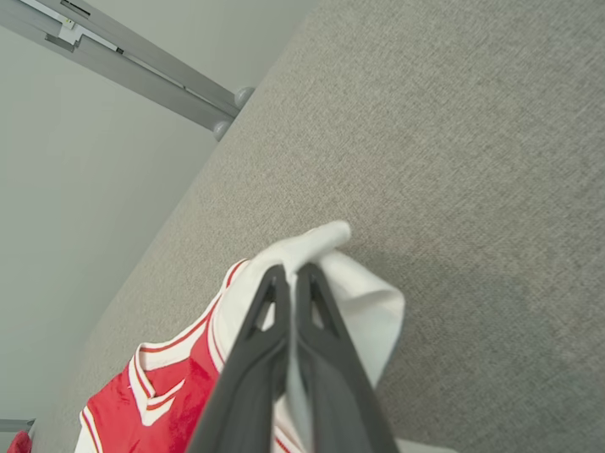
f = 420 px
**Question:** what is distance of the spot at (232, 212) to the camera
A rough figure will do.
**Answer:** 0.30 m

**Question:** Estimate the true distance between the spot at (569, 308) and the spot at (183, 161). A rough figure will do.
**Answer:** 0.64 m

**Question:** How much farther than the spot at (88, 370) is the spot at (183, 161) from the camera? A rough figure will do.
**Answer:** 0.27 m

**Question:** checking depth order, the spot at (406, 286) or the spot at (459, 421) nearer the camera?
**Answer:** the spot at (459, 421)

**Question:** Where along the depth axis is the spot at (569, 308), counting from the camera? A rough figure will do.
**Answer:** 0.14 m

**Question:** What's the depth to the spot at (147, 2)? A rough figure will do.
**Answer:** 0.53 m

